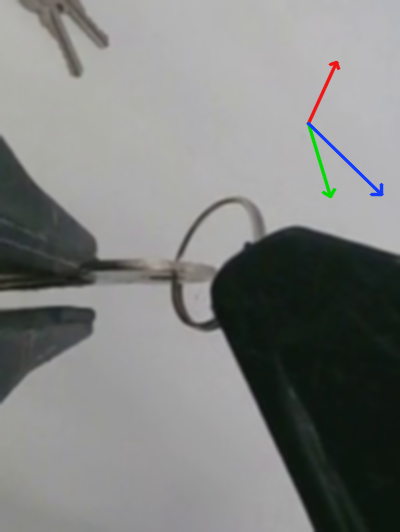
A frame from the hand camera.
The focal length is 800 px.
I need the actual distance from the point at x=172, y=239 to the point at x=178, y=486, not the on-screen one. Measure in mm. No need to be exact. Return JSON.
{"result_mm": 111}
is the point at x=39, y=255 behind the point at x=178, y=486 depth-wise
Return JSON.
{"result": false}
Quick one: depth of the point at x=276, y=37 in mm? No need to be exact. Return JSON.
{"result_mm": 398}
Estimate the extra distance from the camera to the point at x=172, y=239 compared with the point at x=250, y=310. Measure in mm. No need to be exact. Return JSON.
{"result_mm": 264}
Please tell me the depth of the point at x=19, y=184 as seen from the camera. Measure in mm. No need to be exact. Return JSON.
{"result_mm": 103}
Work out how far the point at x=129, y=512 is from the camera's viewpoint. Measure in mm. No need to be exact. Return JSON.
{"result_mm": 335}
